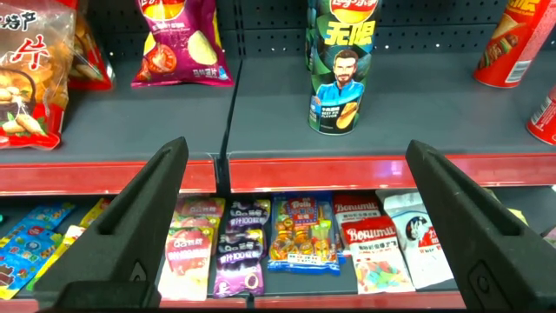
[INFO] closer: the surface at (x=341, y=132) or the surface at (x=472, y=252): surface at (x=472, y=252)
[INFO] dist the surface at (x=65, y=143) to the surface at (x=449, y=119) (meters): 0.505
[INFO] depth difference (the surface at (x=449, y=119) farther than the surface at (x=478, y=243)) (meters): 0.303
[INFO] farther object (the surface at (x=126, y=31) | the surface at (x=443, y=287)): surface at (x=443, y=287)
[INFO] the surface at (x=65, y=143) camera depth (meters): 0.359
